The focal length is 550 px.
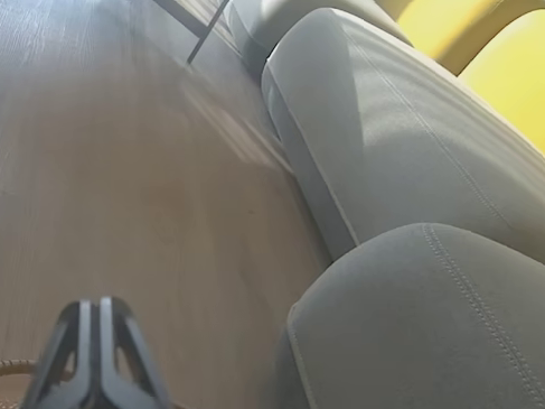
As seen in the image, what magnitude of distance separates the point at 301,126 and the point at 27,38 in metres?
0.706

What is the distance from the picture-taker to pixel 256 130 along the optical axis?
1606mm

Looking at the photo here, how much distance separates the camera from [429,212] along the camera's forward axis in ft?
3.404

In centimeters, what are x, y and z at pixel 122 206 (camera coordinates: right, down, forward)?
(-26.2, 0.1, 95.3)

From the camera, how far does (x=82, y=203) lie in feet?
2.929

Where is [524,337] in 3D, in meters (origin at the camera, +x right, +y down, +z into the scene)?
(0.236, 0.131, 0.604)

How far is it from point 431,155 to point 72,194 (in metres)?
0.644

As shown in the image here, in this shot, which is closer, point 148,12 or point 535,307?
point 535,307

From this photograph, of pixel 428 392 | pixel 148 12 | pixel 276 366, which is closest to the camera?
pixel 428 392

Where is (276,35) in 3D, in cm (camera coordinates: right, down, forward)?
(0.4, -55.0, 189.8)

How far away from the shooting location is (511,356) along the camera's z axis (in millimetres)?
581

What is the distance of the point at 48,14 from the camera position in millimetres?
1390

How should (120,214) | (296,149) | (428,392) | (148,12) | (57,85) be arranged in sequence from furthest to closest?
(148,12) > (296,149) > (57,85) > (120,214) > (428,392)

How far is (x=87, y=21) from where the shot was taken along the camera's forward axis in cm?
150.5

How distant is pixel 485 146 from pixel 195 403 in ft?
2.425

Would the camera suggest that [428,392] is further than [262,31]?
No

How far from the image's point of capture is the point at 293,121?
4.920 feet

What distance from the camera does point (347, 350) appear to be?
696mm

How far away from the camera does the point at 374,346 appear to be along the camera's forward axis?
0.669 meters

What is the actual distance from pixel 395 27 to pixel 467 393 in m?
1.633

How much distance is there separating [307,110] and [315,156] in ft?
0.547

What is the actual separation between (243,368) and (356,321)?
22.2 cm
